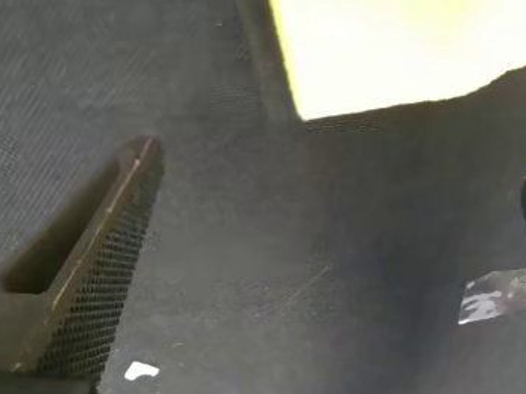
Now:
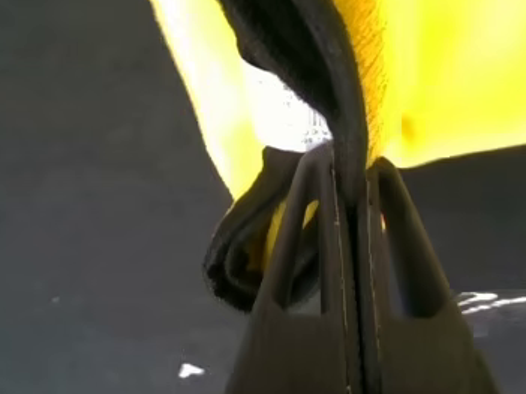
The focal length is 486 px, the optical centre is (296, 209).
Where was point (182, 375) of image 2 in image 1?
[128, 377]
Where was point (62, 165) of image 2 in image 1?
[10, 59]
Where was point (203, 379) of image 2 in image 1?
[155, 381]
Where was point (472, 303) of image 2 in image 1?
[497, 277]
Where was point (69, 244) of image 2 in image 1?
out of view
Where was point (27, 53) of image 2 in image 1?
out of view
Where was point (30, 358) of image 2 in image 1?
out of view
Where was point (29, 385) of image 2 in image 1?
out of view
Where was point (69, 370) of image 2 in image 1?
out of view
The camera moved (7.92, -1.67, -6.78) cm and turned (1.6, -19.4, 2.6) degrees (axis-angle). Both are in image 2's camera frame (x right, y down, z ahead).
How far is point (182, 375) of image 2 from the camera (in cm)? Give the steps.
In image 1: (128, 377)
Lens distortion: small
With the camera's turn undone = (128, 377) rotated by (-1.6, 19.4, -2.6) degrees = (306, 387)
Shift in x = 306 - 182 = 124 px
Pixels from centre = 306 - 296 = 10 px
Depth = (focal length · move right - pixels from centre · move ahead) / shift = (486 · 7.92 - 10 · (-6.78)) / 124 = (3849.12 - (-67.8)) / 124 = 3916.92 / 124 = 31.6 cm
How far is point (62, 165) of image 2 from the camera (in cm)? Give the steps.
In image 1: (10, 59)
Lens distortion: small
With the camera's turn undone = (10, 59) rotated by (-1.6, 19.4, -2.6) degrees = (197, 99)
Shift in x = 197 - 62 = 135 px
Pixels from centre = 197 - 296 = -99 px
Depth = (focal length · move right - pixels from centre · move ahead) / shift = (486 · 7.92 - (-99) · (-6.78)) / 135 = (3849.12 - 671.22) / 135 = 3177.9 / 135 = 23.5 cm
